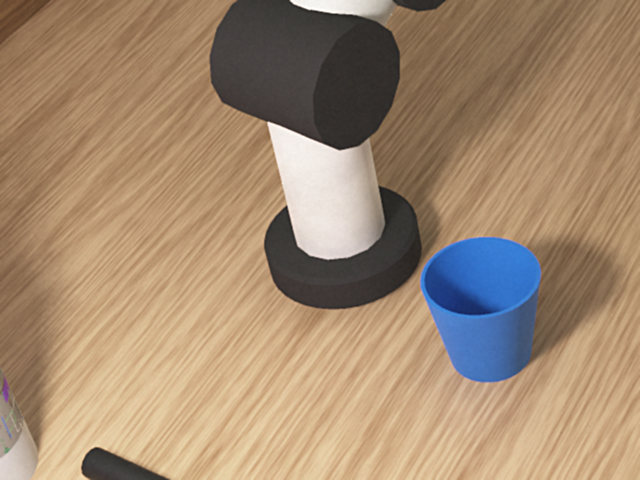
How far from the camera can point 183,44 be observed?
1563 mm

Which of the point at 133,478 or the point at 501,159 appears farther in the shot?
the point at 501,159

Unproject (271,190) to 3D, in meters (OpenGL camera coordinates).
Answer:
(-0.045, 0.046, -1.342)

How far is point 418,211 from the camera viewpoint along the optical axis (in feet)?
4.21

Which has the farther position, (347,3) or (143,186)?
(143,186)

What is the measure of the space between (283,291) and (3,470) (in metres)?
0.28

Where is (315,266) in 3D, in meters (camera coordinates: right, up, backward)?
(-0.004, -0.022, -1.196)

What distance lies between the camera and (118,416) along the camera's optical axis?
115.4 centimetres

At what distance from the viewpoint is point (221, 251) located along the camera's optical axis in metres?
1.29

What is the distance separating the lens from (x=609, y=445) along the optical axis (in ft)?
3.43

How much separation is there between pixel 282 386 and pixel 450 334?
150 millimetres

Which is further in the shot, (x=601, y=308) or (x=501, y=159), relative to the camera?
(x=501, y=159)

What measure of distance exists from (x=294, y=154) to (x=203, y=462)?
247 millimetres

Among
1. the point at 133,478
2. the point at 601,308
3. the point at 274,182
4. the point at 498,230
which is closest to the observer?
the point at 133,478

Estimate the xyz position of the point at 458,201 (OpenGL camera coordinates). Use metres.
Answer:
(0.122, 0.034, -1.283)

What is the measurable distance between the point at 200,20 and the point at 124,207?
0.32m

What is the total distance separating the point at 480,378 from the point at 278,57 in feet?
0.94

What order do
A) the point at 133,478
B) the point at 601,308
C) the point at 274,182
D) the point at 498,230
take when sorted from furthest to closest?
the point at 274,182 → the point at 498,230 → the point at 601,308 → the point at 133,478

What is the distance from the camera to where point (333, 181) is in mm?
1147

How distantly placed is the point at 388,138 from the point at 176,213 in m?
0.21

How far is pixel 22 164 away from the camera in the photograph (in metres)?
1.44

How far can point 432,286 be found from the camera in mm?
1107

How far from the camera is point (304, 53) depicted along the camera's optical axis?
41.83 inches
